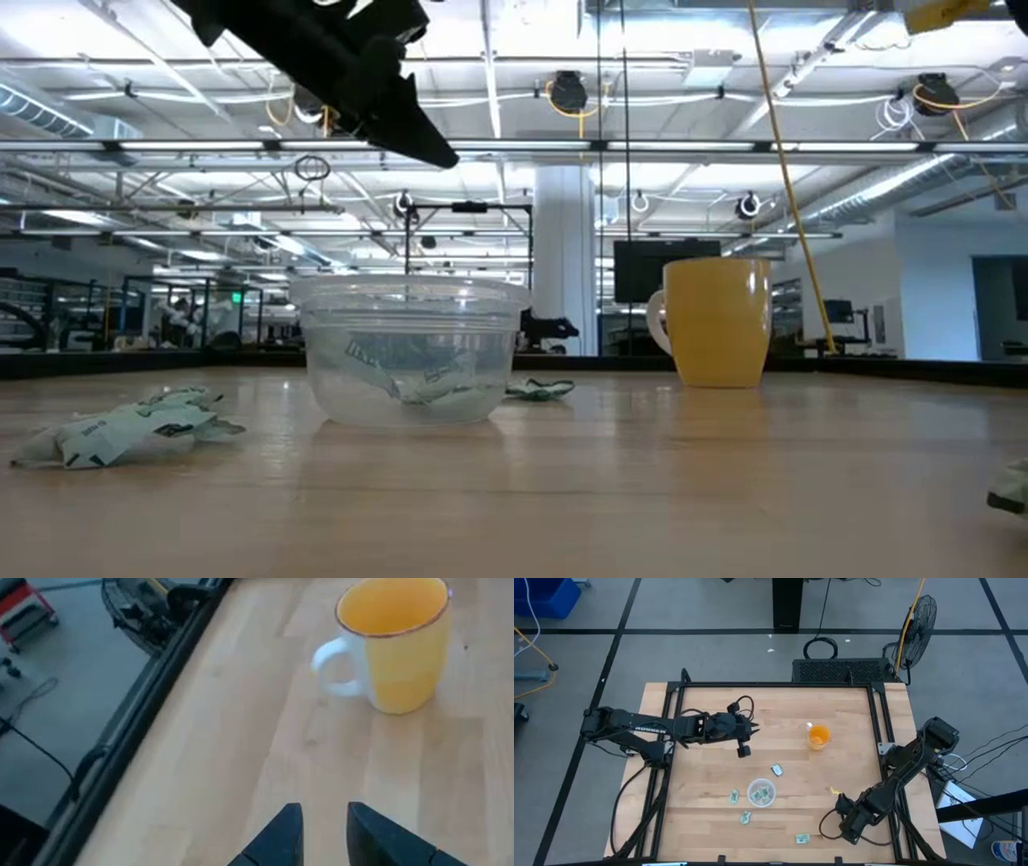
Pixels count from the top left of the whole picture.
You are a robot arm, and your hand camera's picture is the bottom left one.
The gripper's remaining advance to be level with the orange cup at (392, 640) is 19 cm.
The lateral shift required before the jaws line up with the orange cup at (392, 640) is 6 cm right.
